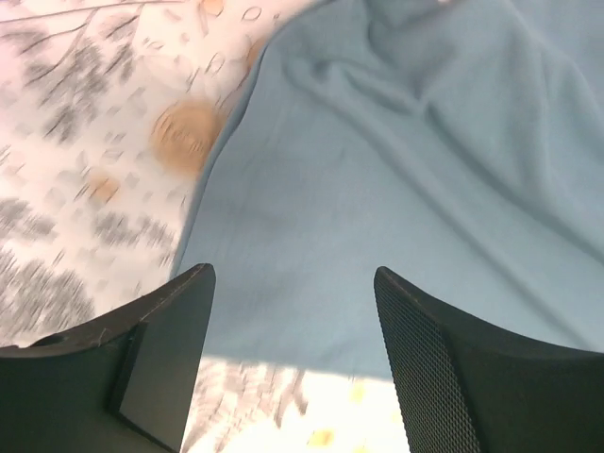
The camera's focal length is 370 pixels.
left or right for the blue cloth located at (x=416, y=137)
right
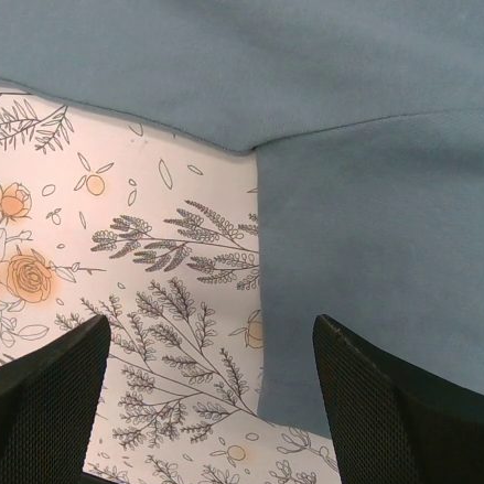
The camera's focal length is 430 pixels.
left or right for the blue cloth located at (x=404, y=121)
right
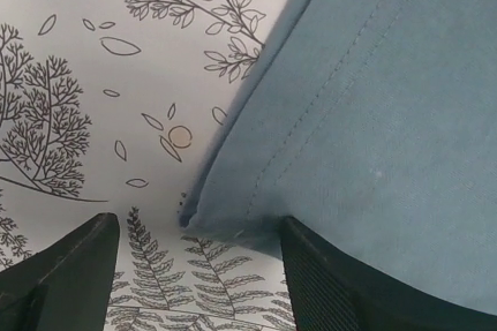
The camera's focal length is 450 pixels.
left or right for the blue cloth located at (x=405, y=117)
right
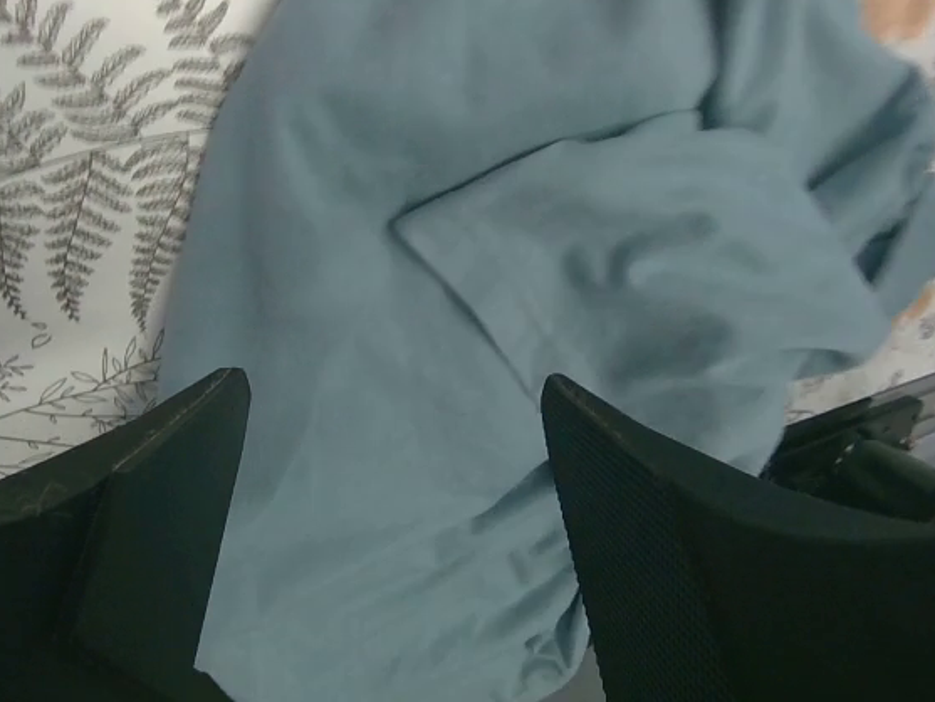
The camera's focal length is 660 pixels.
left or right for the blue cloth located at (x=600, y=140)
right
